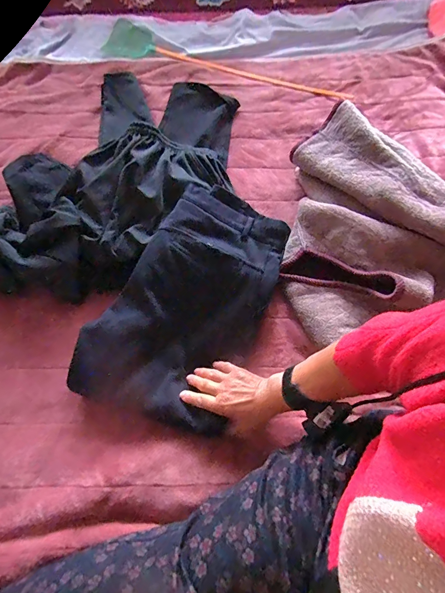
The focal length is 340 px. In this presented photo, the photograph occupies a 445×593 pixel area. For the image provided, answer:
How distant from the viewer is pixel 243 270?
648 mm

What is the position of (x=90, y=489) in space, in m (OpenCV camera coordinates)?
(-0.211, 0.308, 0.534)

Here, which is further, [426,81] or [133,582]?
[426,81]

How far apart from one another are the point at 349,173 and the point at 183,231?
1.167 feet

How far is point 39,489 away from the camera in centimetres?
54.3

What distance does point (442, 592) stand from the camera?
22.6 centimetres

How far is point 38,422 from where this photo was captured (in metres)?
0.594

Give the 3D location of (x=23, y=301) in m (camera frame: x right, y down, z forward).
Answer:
(-0.404, 0.010, 0.682)

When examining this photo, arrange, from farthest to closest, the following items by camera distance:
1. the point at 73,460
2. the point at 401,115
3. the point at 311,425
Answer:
the point at 401,115 > the point at 73,460 > the point at 311,425

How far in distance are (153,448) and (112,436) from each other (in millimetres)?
74

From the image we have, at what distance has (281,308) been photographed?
0.657 metres

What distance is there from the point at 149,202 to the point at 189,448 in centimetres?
47.7

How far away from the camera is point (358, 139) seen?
2.325 feet

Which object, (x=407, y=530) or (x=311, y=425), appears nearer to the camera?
(x=407, y=530)

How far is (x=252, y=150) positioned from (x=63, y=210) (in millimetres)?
476

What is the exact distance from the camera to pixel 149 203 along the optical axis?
2.280 feet

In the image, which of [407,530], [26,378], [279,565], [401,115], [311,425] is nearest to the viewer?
[407,530]

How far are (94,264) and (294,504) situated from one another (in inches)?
21.07

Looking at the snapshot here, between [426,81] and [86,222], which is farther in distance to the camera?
[426,81]

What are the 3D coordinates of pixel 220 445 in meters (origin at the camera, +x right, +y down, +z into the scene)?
(-0.004, 0.250, 0.562)

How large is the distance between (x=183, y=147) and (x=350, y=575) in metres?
0.806

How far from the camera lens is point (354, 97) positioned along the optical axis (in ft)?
2.951

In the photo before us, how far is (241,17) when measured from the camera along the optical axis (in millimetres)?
984
